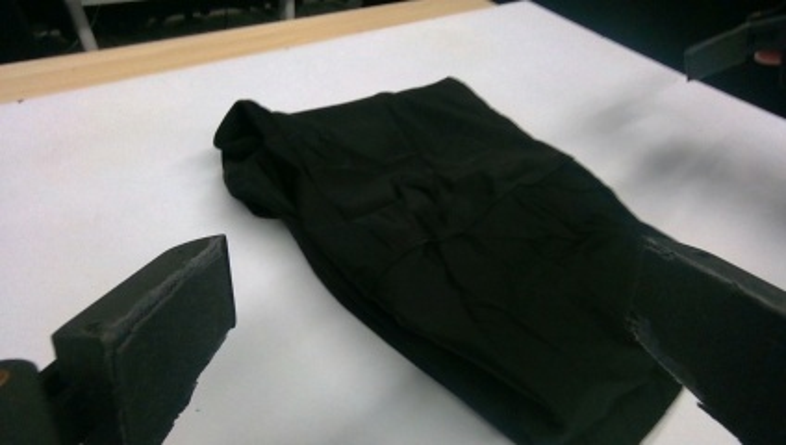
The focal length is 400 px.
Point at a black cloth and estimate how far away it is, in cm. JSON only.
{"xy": [468, 238], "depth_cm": 21.6}
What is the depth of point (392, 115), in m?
0.29
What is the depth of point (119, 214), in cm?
21.6
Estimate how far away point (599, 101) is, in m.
0.40
